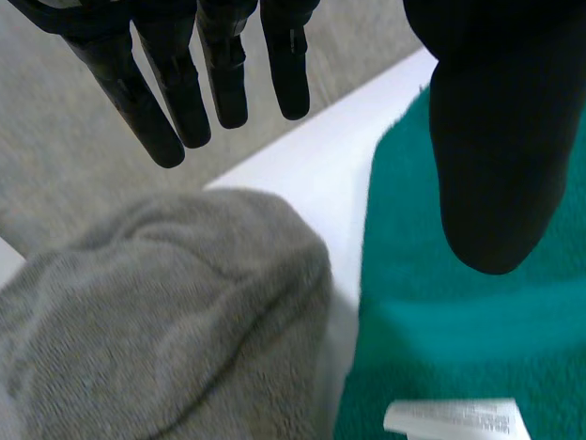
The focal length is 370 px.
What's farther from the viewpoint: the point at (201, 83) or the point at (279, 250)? The point at (201, 83).
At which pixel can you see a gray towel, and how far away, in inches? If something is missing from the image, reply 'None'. (158, 316), 9.5 in
